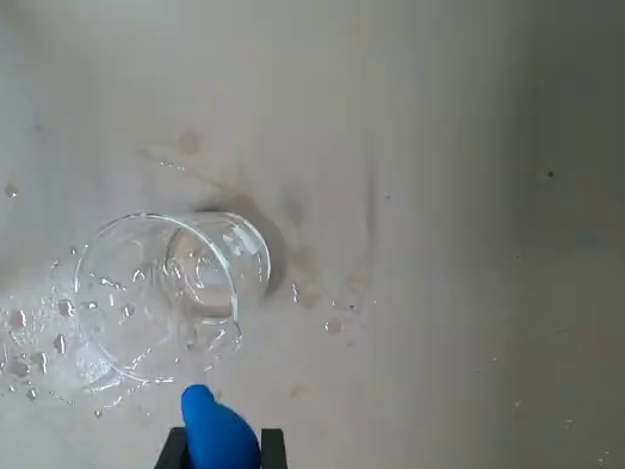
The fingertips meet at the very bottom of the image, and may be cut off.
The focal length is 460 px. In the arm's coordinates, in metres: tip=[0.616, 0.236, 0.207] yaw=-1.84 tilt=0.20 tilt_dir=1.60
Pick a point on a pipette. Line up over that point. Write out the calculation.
Pipette: pixel (218, 454)
Where the gripper would land: (227, 450)
Offset right in the picture ~ 0.002 m
Offset up in the picture ~ 0.009 m
Picture right, in the arm's axes = (cos(yaw), sin(yaw)) = (cos(-1.84), sin(-1.84)) = (-0.266, -0.964)
Picture up, in the arm's axes = (-sin(yaw), cos(yaw)) = (0.964, -0.266)
Move = offset right * picture right + offset up * picture up = 0.002 * (-0.266, -0.964) + 0.009 * (0.964, -0.266) = (0.008, -0.004) m
Target = tip + move = (0.616, 0.236) + (0.008, -0.004) = (0.624, 0.232) m
Distance to move = sqrt(0.008**2 + (-0.004)**2) = 0.009 m
Lined up to begin with (within 0.02 m)? 0.009 < 0.02, so yes
